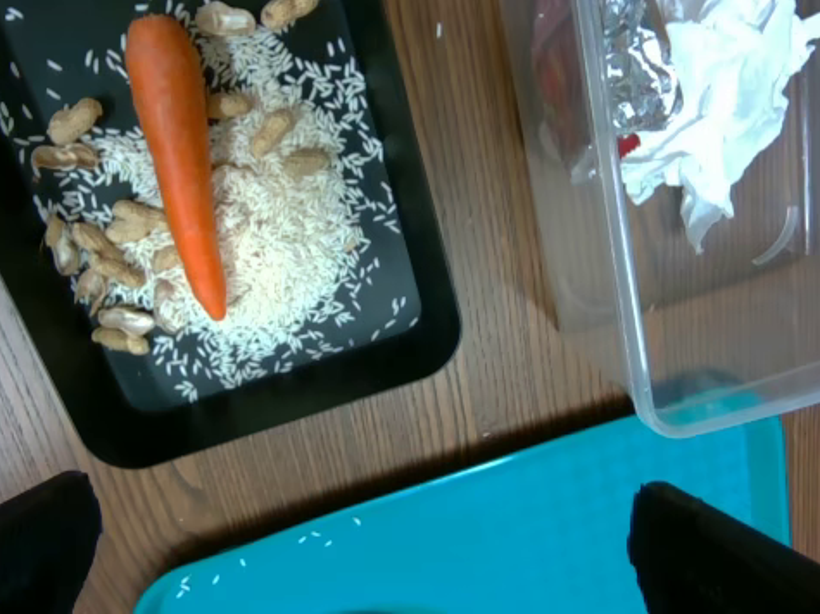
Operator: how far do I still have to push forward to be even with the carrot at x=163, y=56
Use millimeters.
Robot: Roughly 179mm
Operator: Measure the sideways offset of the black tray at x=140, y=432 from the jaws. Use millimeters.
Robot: Left: 116mm
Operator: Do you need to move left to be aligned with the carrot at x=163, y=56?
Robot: Yes
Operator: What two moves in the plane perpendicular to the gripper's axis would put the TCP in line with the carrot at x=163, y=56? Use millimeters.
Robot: Left: 83mm / up: 63mm
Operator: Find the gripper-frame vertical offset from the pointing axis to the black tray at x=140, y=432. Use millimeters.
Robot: Down: 114mm
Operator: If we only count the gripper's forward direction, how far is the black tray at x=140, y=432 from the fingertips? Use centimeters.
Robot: Roughly 16.0cm
